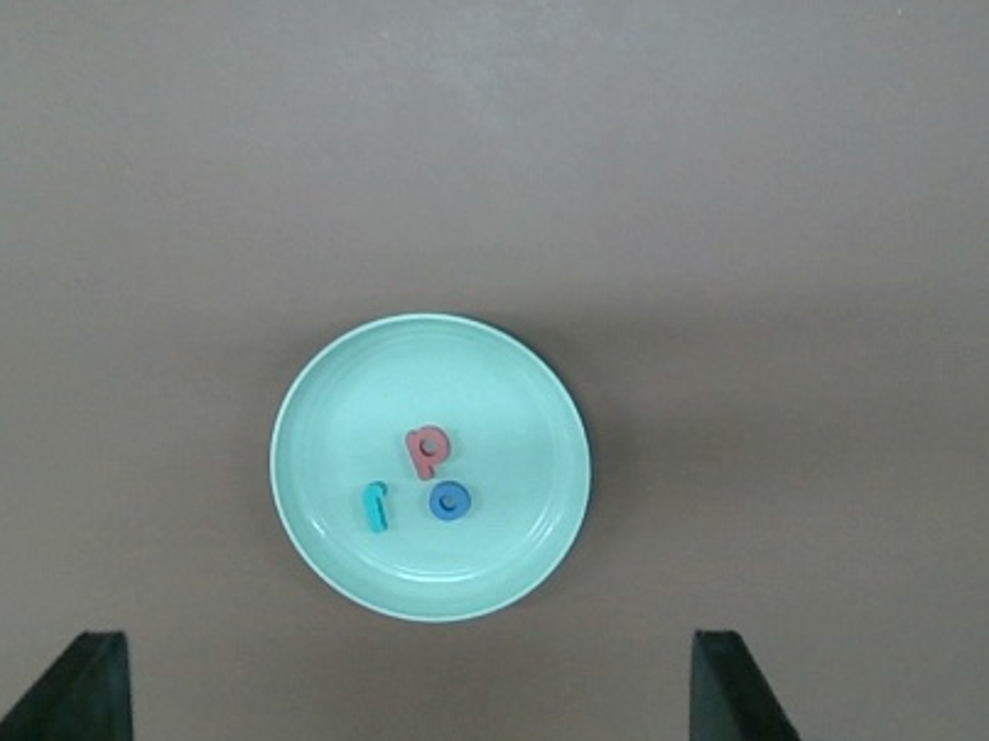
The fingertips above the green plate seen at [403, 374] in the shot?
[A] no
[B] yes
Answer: [A]
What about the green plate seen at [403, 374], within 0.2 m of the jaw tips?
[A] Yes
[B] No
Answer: [B]
